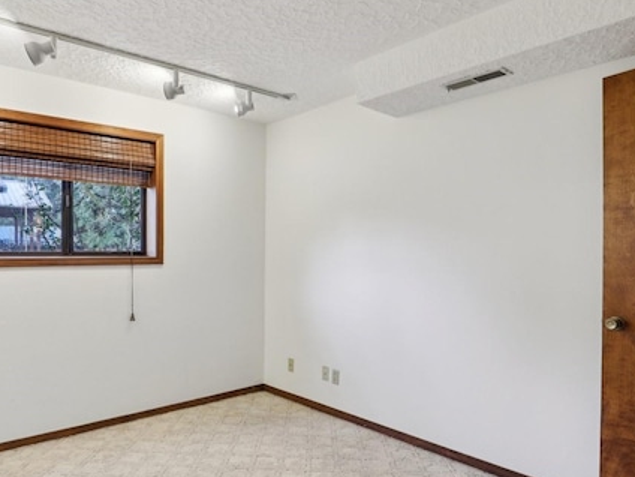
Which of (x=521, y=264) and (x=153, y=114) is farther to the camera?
(x=153, y=114)

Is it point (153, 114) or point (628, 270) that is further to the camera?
point (153, 114)

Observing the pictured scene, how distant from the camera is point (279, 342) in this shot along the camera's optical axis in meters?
4.20

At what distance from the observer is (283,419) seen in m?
3.59

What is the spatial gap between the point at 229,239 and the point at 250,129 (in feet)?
3.25

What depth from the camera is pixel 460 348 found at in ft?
9.84

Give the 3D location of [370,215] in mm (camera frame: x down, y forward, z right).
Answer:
(-163, 3520, 370)

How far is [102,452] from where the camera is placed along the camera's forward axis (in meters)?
2.86

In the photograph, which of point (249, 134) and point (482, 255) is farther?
point (249, 134)

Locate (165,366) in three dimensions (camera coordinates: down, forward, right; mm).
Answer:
(993, 3617, -1181)

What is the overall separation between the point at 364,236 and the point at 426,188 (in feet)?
1.92

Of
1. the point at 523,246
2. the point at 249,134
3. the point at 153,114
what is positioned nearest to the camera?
the point at 523,246

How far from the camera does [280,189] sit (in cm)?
423

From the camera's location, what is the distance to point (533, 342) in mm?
2702

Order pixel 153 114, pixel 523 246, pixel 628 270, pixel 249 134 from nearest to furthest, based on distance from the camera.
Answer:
pixel 628 270 < pixel 523 246 < pixel 153 114 < pixel 249 134

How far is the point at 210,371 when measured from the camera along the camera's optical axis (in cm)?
392

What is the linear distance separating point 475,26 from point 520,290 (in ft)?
4.58

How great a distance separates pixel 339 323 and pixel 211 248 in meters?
1.21

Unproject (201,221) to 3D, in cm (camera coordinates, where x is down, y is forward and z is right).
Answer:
(-14, 388, -96)

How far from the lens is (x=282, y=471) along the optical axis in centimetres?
273

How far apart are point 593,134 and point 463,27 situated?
83 centimetres

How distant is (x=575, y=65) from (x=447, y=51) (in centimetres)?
61

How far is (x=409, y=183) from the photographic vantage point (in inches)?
130
